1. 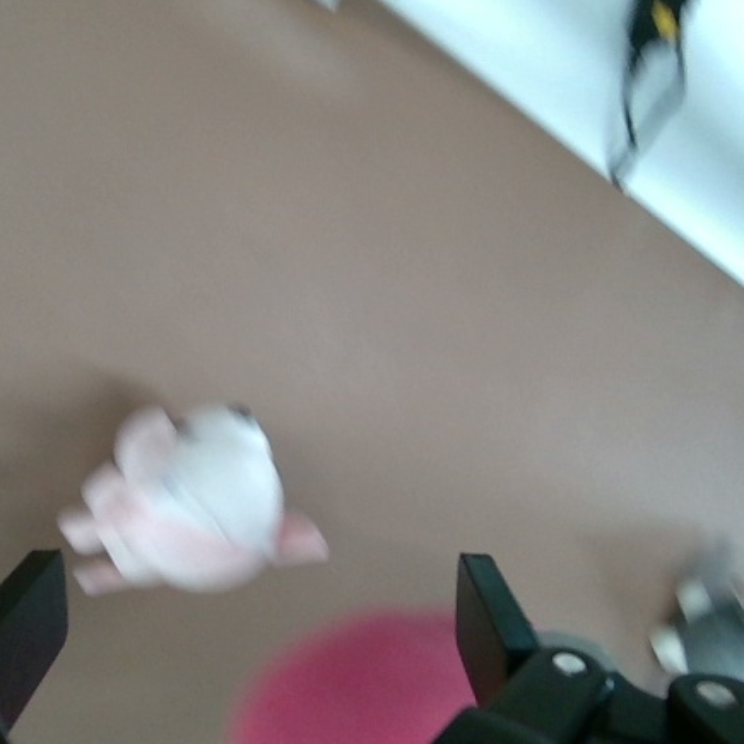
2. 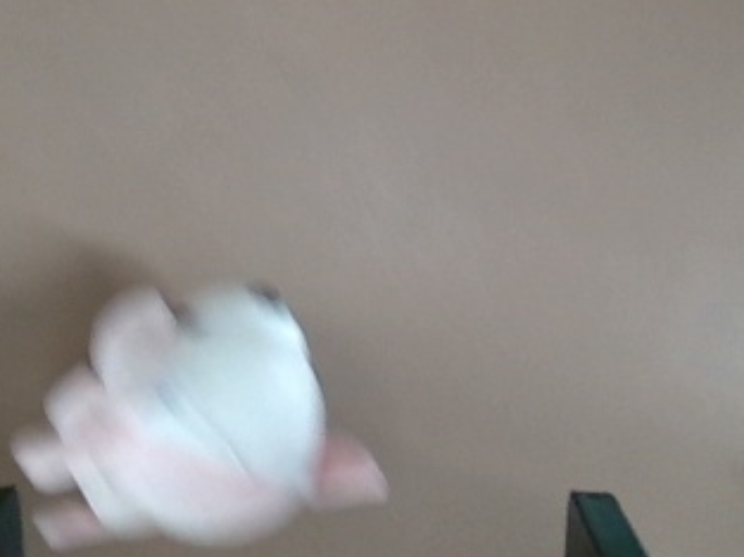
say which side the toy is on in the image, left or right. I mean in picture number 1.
Left
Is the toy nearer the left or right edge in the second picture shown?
Left
